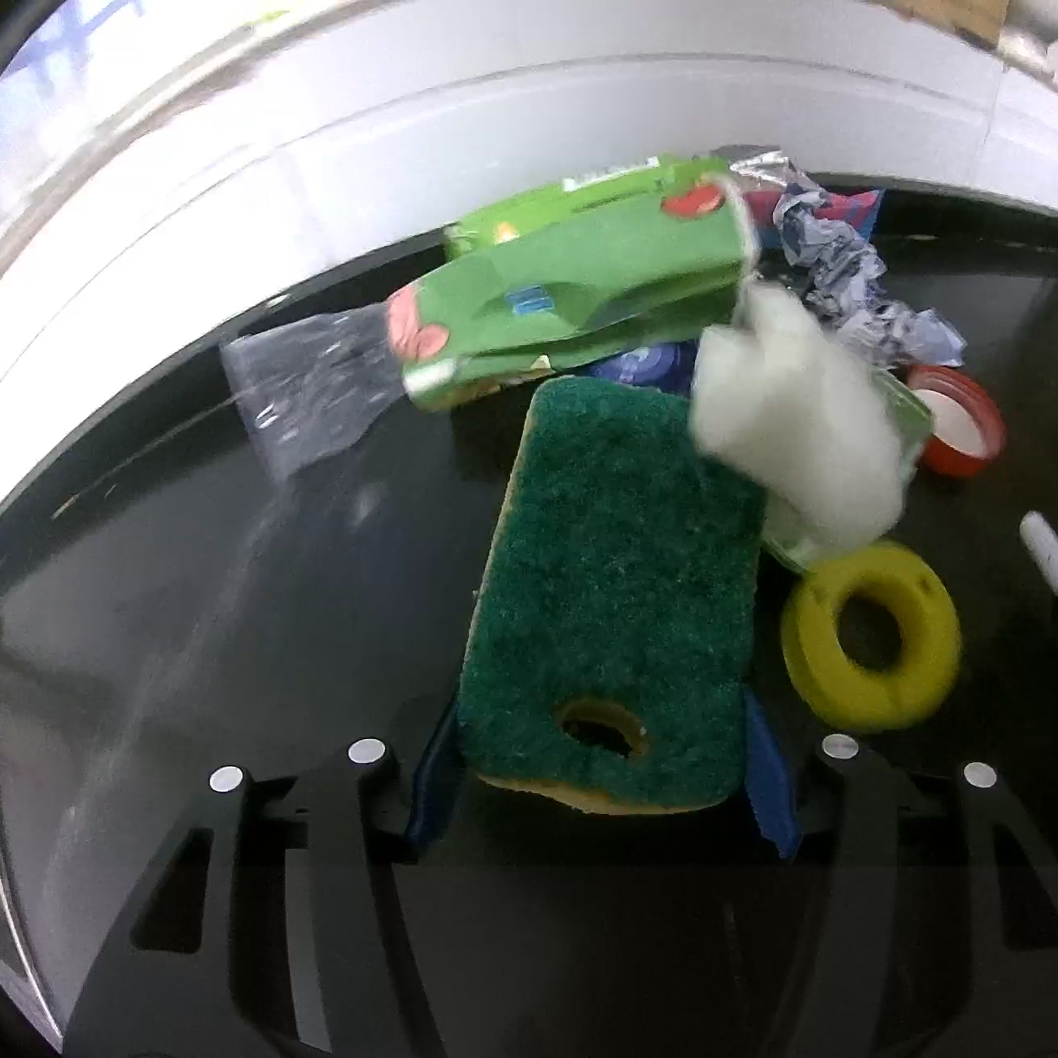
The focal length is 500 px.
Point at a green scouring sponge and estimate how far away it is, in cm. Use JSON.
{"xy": [606, 659], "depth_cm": 9.4}
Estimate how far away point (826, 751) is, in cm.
7.3
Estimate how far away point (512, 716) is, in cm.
8.9
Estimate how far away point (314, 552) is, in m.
0.168
